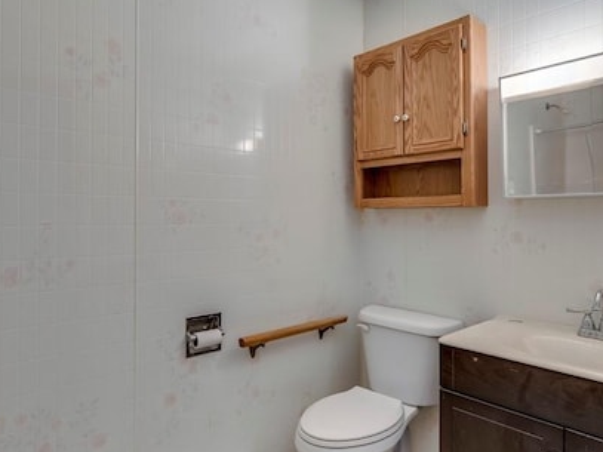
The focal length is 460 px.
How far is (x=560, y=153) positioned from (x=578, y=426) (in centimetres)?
94

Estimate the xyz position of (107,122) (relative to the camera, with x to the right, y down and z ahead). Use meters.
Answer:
(-0.66, -0.35, 1.55)

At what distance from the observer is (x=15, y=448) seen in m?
1.37

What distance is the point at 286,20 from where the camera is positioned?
210cm

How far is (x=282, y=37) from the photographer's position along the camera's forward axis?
6.85ft

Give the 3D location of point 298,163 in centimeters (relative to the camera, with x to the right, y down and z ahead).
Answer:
(-2, -29, 216)

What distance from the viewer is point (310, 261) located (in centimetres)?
221

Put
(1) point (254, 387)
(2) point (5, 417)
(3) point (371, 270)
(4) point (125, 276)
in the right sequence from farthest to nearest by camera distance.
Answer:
(3) point (371, 270) → (1) point (254, 387) → (4) point (125, 276) → (2) point (5, 417)

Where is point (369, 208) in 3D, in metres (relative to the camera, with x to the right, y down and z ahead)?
(0.34, -0.09, 2.32)

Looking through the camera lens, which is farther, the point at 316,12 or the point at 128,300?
the point at 316,12

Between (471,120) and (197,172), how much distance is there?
1.11 m

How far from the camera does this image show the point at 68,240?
1.47 meters

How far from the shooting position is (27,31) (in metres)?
1.39

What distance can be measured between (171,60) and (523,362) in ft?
5.22

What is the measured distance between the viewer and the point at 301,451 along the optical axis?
5.65ft

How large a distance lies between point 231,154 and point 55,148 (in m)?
0.67

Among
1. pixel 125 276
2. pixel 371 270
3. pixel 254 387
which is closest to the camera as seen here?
pixel 125 276

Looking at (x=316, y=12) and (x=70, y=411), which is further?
(x=316, y=12)

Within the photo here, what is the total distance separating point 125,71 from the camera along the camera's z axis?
1.60 meters

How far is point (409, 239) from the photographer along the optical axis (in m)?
2.25

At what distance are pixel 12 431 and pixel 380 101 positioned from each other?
6.29 feet

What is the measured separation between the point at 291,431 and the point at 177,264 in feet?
3.26

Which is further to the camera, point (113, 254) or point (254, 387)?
point (254, 387)
